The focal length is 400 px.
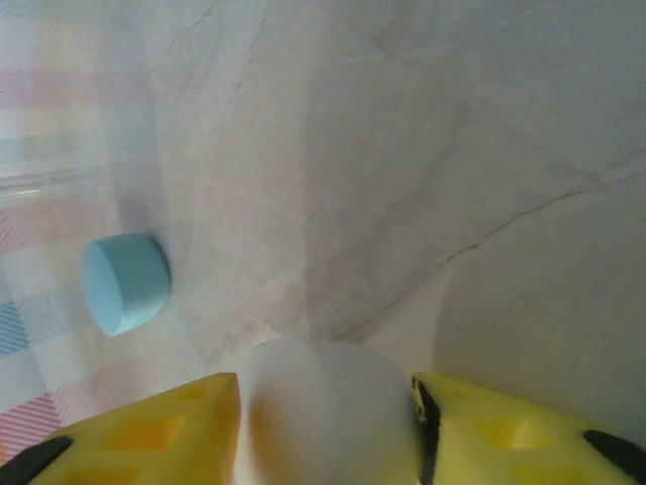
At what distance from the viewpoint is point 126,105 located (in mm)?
167

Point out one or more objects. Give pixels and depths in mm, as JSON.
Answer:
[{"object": "light blue case", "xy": [124, 284], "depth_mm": 164}]

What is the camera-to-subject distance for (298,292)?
12.0cm

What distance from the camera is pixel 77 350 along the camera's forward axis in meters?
0.387

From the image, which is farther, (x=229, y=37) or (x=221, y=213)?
(x=221, y=213)

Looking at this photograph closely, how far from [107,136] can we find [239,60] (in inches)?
4.44

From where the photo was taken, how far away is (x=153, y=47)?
140mm

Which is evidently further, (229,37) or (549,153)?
(229,37)

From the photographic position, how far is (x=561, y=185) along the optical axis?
6.4 centimetres

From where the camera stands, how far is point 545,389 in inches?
2.96

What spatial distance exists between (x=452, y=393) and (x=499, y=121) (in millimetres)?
51

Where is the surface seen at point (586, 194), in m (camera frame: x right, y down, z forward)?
(0.043, -0.008, 0.062)

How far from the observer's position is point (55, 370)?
53.4cm

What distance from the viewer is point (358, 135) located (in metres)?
0.089

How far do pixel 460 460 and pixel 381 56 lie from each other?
7.6 cm

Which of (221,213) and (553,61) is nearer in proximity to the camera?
(553,61)

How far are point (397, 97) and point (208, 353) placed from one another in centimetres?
13.9

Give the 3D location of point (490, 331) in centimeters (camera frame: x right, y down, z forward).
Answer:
(3.5, 1.8, 8.0)
